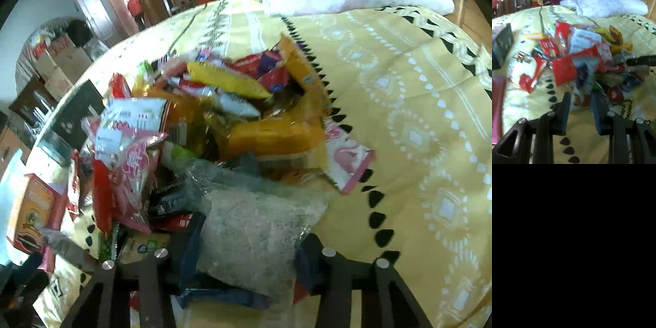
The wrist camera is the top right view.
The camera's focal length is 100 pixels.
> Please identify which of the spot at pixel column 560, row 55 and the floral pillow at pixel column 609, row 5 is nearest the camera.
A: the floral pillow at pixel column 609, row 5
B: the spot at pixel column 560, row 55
B
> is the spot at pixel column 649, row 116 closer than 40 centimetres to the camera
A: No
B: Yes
B
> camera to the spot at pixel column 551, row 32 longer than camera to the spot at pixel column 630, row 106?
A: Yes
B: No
A
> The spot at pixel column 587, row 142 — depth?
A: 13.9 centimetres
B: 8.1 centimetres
A
